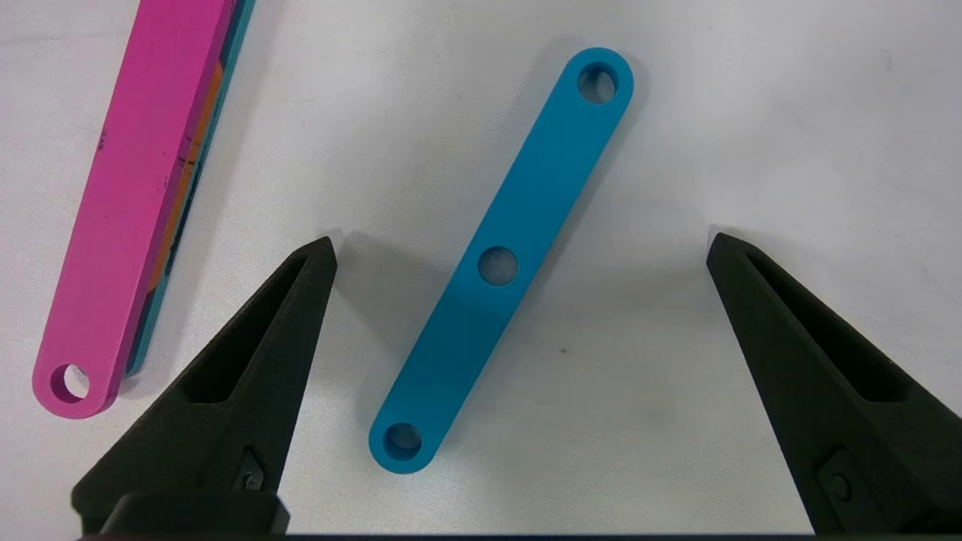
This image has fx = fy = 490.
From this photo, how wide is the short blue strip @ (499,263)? 1.8 cm
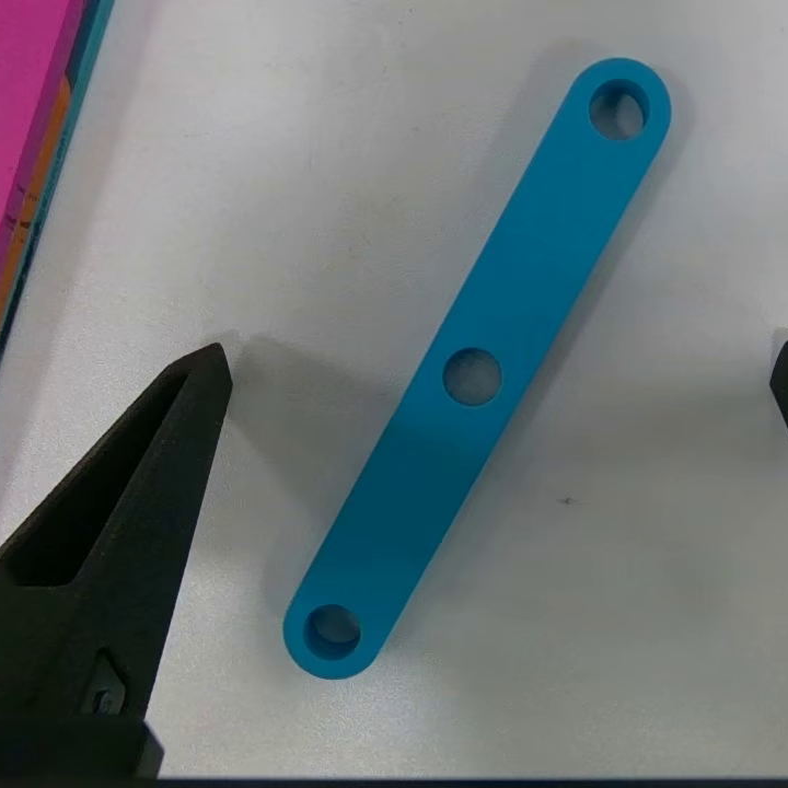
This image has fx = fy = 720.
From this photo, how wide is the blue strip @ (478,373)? 1.8 cm
